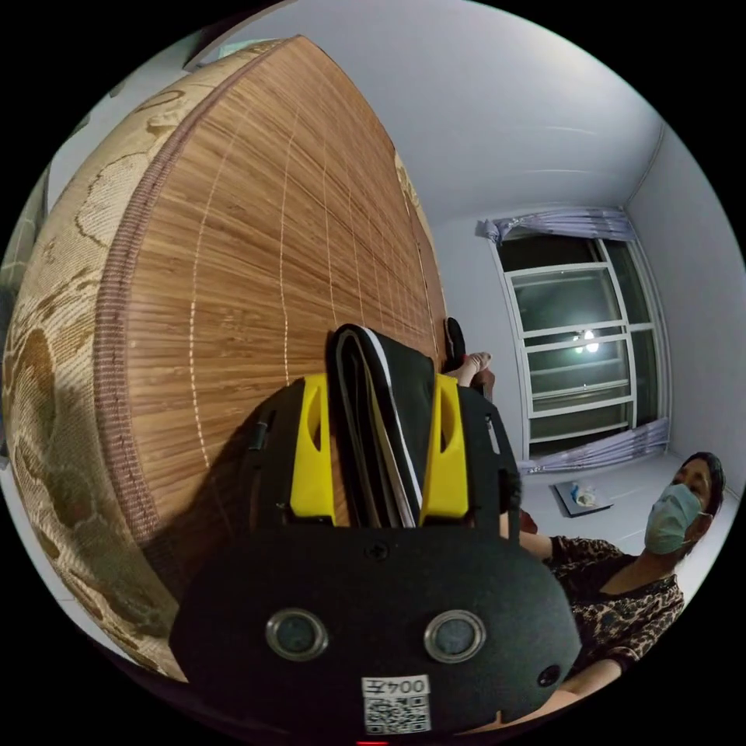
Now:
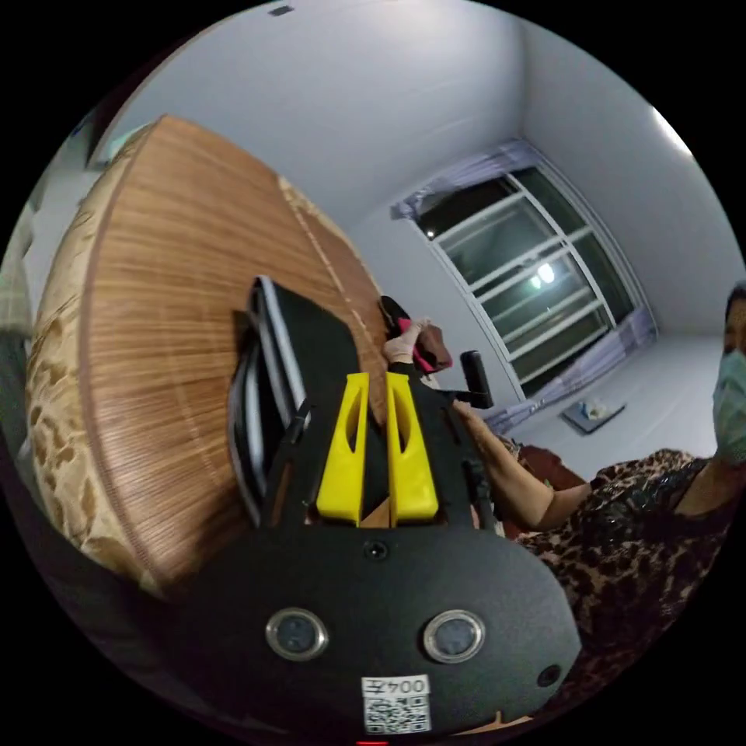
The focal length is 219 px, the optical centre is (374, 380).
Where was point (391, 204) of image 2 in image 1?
[480, 219]
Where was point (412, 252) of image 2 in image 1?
[484, 277]
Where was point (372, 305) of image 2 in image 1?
[439, 323]
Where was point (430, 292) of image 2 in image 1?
[485, 322]
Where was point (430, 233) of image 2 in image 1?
[507, 265]
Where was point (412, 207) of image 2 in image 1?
[499, 231]
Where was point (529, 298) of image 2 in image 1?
[571, 366]
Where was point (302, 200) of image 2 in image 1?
[408, 185]
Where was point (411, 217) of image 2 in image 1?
[494, 240]
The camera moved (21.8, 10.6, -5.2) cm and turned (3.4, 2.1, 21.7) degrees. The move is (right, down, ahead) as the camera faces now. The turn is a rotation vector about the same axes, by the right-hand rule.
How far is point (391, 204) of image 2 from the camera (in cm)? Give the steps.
Same point in image 1: (480, 219)
Lens distortion: too large to triangulate
Estimated depth ~ 242.4 cm
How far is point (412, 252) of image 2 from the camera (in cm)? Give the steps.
Same point in image 1: (484, 277)
Lens distortion: too large to triangulate
Estimated depth ~ 245.4 cm
